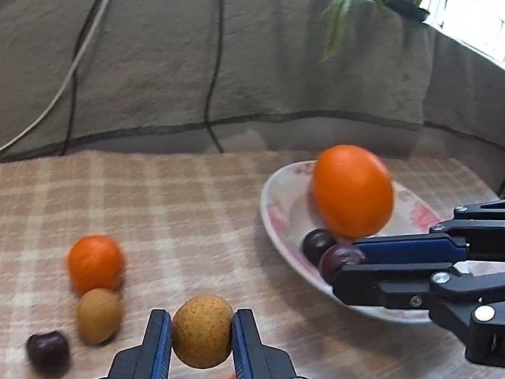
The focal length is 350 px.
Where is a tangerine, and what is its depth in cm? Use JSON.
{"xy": [96, 263], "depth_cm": 19.5}
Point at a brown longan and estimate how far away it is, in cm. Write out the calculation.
Location: (202, 331)
Endpoints: (202, 295), (202, 369)
Apparent size = 369 - 295 = 74 px
Real size ≈ 2.7 cm
Distance = focal length · real size / apparent size = 350 · 2.7 / 74 = 12.8 cm
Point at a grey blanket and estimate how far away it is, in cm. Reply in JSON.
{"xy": [150, 64], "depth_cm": 30.4}
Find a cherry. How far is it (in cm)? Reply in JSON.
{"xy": [48, 353], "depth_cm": 15.9}
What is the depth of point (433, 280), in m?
0.109
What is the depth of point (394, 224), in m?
0.286
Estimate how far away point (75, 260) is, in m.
0.195
